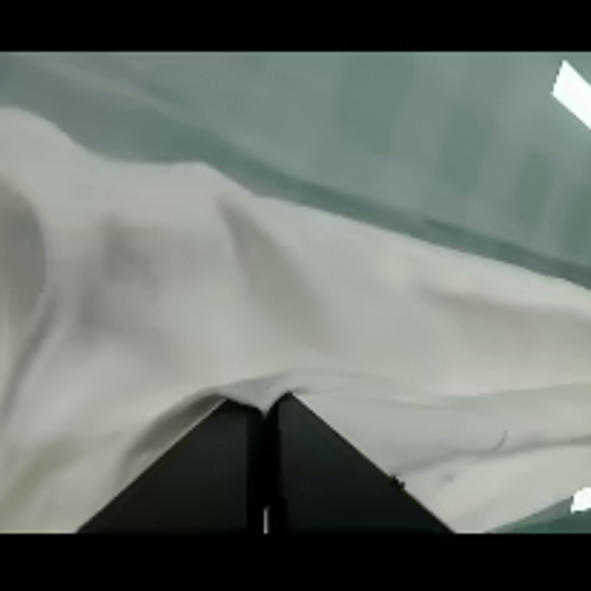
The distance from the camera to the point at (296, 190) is 27 centimetres.
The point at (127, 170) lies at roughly 21 centimetres from the camera.
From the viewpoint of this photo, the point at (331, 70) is 26 centimetres away.
